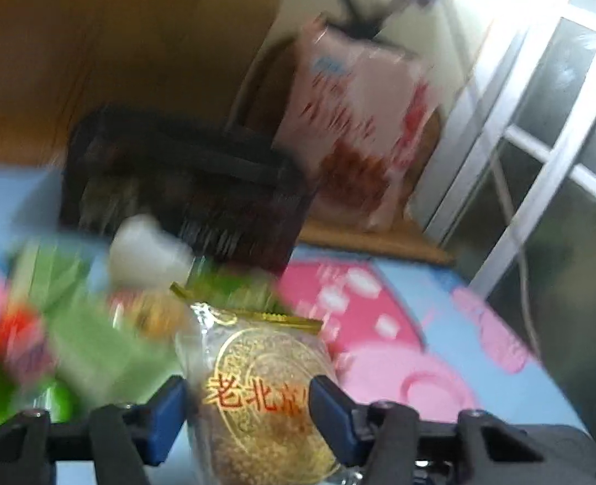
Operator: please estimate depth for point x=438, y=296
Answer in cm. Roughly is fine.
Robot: Close to 49 centimetres.
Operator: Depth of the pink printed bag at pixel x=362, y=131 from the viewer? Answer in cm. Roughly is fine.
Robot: Maybe 49 centimetres.
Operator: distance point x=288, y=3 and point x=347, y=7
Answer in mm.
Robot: roughly 88 millimetres
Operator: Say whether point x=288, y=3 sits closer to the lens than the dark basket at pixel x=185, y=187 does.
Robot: no
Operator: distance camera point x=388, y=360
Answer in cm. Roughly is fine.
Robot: 33 centimetres.
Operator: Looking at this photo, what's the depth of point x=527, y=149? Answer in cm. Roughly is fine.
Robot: Somewhere near 62 centimetres.
